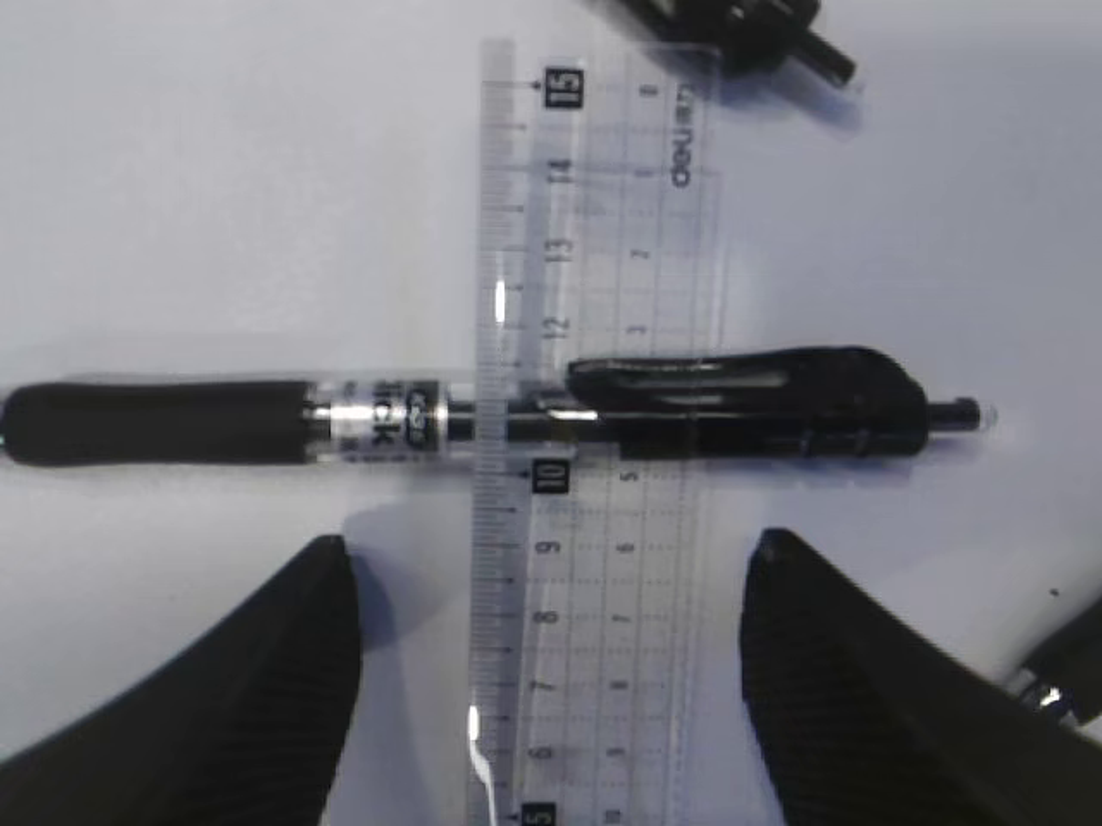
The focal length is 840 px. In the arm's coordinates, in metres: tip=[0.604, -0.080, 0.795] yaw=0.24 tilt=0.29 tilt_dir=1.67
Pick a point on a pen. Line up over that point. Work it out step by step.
Pen: pixel (467, 419)
Going straight down, the gripper lands at: (544, 551)
Offset right in the picture ≈ -0.012 m
Offset up in the picture ≈ 0.020 m
Picture right, in the arm's axes = (cos(yaw), sin(yaw)) = (cos(0.24), sin(0.24)) = (0.971, 0.238)
Picture up, in the arm's axes = (-sin(yaw), cos(yaw)) = (-0.238, 0.971)
Move = offset right × picture right + offset up × picture up = -0.012 × (0.971, 0.238) + 0.020 × (-0.238, 0.971) = (-0.016, 0.017) m
Target = tip + move = (0.604, -0.080) + (-0.016, 0.017) = (0.588, -0.063) m
Length of the move = √((-0.016)² + 0.017²) = 0.023 m
Lined up before the move (within 0.02 m)? 0.023 ≥ 0.02, so no
